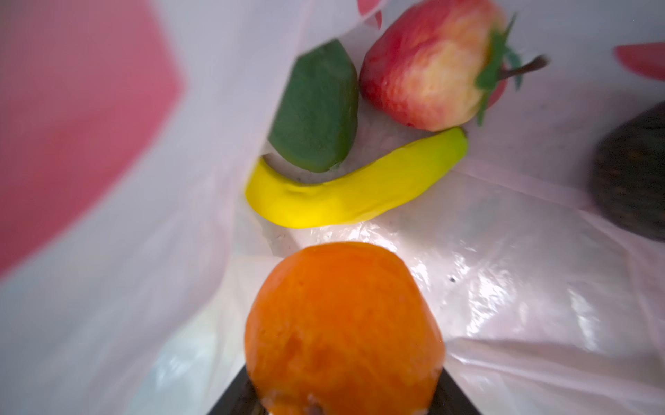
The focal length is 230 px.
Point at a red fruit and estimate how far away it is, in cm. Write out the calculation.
Pixel: (423, 64)
Endpoints: (377, 40), (479, 72)
Size in the image = sqrt((479 - 377)^2 + (72 - 40)^2) = 107 px
True size ≈ 5.2 cm
Distance from the camera = focal length * true size / size in the image = 230 * 5.2 / 107 = 11.2 cm
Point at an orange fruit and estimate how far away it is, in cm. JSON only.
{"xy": [365, 332], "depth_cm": 5.9}
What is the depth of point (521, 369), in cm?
14.6
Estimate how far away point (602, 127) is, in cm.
12.2
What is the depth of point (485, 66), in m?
0.101
